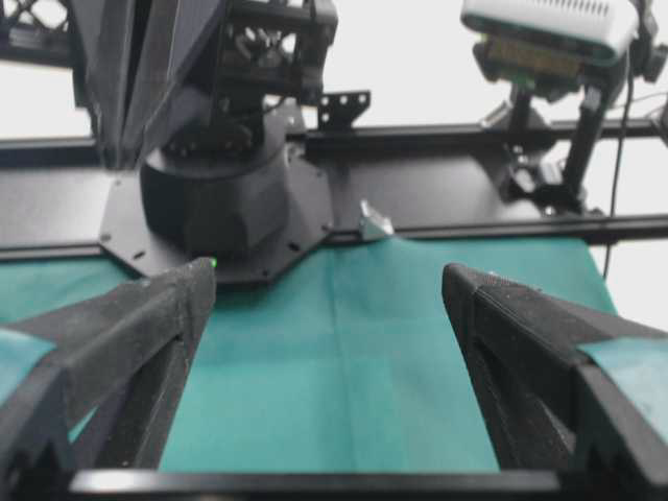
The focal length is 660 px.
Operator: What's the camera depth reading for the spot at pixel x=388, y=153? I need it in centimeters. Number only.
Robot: 72.2
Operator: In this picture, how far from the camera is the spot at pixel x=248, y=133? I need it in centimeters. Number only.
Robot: 54.3
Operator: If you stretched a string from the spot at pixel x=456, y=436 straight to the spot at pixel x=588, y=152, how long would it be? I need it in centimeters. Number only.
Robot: 33.7
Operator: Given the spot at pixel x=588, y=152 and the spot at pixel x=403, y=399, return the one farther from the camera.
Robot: spot at pixel x=588, y=152
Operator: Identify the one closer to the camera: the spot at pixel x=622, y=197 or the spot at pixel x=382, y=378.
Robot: spot at pixel x=382, y=378
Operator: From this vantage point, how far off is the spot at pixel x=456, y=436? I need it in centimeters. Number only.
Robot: 45.7
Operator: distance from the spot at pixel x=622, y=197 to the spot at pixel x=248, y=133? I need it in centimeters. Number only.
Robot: 38.8
